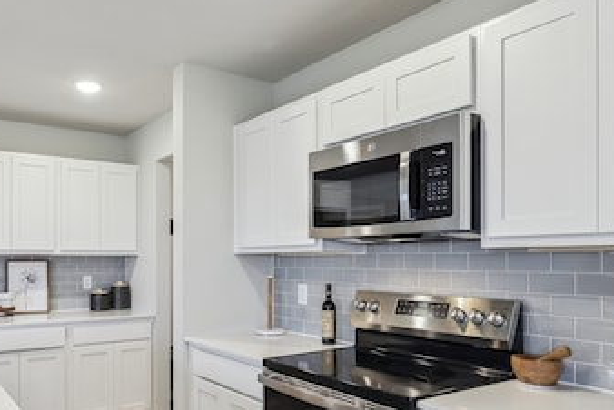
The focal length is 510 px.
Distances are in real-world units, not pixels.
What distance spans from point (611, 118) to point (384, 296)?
114 cm

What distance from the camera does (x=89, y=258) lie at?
417 centimetres

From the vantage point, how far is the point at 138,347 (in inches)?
148

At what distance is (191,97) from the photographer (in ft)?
9.65

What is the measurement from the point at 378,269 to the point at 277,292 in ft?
2.62

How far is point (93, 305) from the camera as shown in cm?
399

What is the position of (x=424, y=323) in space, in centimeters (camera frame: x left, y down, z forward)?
(-48, 52, 228)

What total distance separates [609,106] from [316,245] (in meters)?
1.26

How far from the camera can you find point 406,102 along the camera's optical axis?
7.24ft

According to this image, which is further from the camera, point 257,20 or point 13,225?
point 13,225

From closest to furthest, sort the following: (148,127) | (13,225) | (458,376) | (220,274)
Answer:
(458,376) < (220,274) < (13,225) < (148,127)

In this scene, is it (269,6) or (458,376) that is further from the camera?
(269,6)

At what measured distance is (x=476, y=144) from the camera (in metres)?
1.99

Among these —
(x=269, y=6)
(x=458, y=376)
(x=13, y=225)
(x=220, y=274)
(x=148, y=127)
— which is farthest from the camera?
(x=148, y=127)

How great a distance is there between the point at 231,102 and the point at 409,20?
1058 mm

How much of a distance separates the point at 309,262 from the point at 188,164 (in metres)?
0.90

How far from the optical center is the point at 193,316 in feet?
9.14

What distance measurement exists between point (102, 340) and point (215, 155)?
1.75 m

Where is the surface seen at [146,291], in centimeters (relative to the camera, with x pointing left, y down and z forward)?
(134, 72, 402)

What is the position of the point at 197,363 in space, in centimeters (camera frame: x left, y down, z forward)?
(61, 88, 270)

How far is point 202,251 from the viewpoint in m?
2.86

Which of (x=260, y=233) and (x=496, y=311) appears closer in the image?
(x=496, y=311)

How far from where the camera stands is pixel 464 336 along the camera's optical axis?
2148mm
